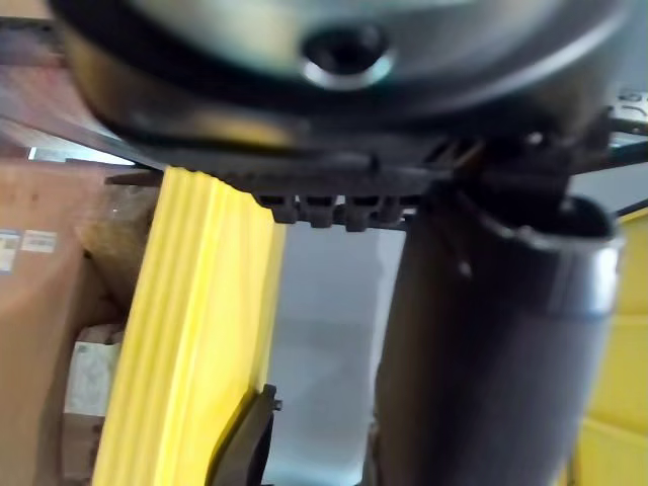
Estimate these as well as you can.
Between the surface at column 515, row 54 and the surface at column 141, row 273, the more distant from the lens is the surface at column 141, row 273.
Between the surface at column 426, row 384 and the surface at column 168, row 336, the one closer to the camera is the surface at column 426, row 384.
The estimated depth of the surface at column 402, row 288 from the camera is 6.3 cm.
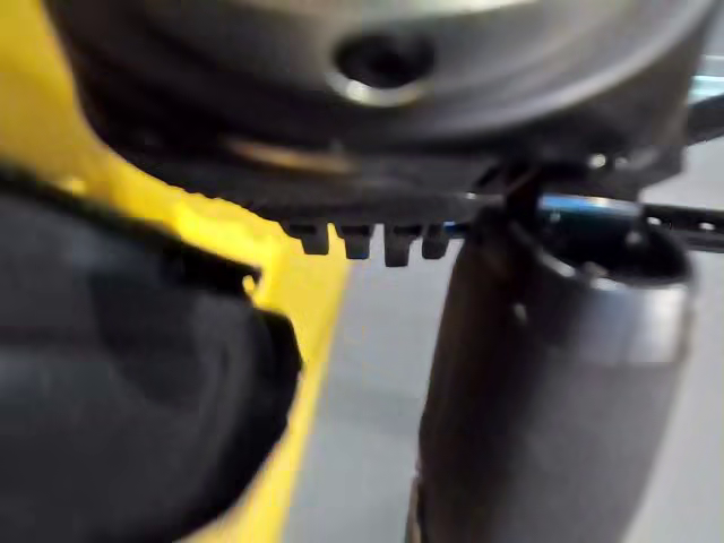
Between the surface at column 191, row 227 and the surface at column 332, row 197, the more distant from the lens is the surface at column 191, row 227.
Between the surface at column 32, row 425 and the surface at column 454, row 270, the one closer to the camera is the surface at column 454, row 270.
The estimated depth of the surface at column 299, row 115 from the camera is 4.5 cm.
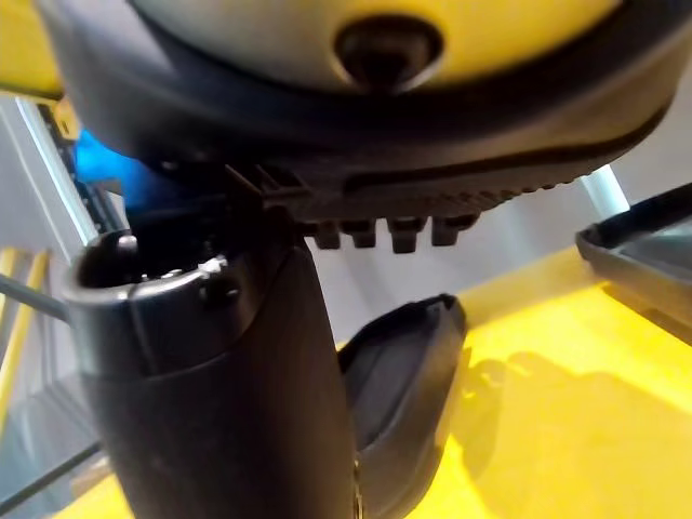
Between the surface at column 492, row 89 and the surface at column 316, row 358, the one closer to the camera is the surface at column 492, row 89.
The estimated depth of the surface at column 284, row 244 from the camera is 6.9 cm.
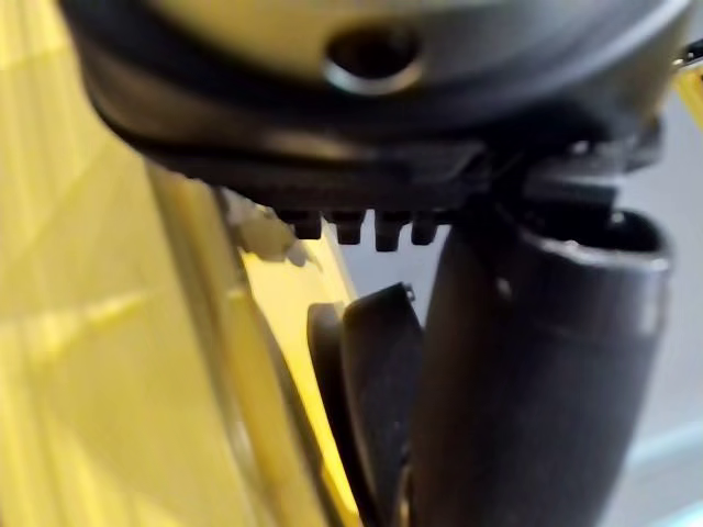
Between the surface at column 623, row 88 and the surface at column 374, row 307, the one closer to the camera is the surface at column 623, row 88.
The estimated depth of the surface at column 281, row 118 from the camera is 4.3 cm.
